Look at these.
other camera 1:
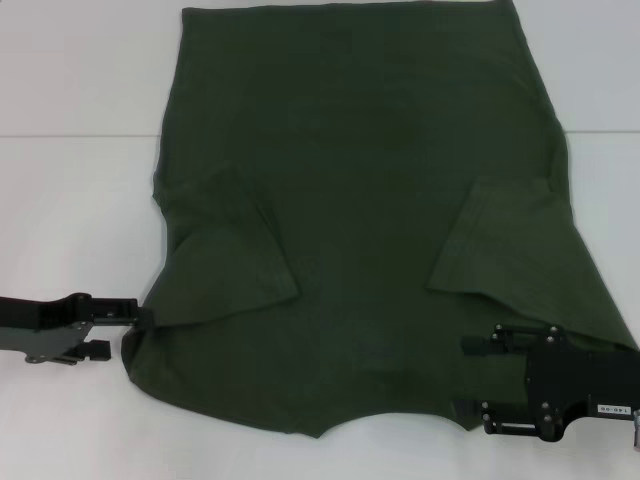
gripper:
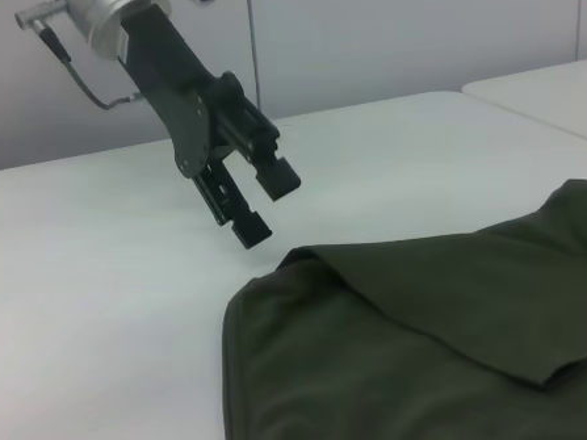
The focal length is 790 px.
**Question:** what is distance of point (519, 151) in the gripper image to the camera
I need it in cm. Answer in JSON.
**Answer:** {"answer_cm": 67.0}

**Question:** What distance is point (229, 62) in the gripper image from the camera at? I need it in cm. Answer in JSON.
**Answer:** {"answer_cm": 82.5}

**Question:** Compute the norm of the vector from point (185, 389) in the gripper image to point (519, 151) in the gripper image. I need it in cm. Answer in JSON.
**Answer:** {"answer_cm": 38.9}

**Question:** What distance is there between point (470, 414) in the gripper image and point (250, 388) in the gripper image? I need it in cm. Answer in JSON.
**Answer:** {"answer_cm": 10.3}

